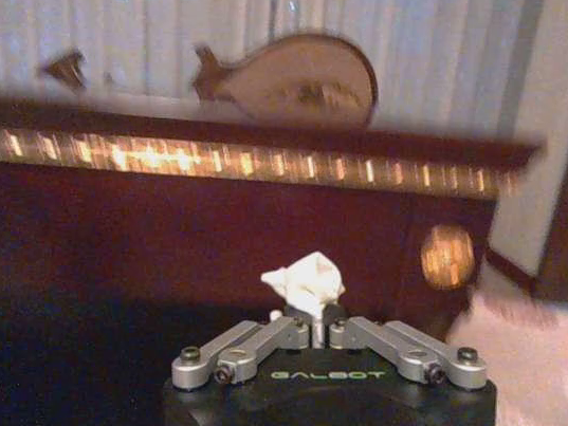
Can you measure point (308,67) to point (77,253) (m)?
Roughly 1.6m.
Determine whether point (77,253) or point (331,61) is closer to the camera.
It's point (77,253).
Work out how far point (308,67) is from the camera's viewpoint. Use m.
1.8m.
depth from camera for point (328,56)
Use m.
It's roughly 1.8m from the lens.
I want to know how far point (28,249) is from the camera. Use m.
Roughly 0.3m from the viewpoint.
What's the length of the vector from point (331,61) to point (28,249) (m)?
Somewhere around 1.6m.
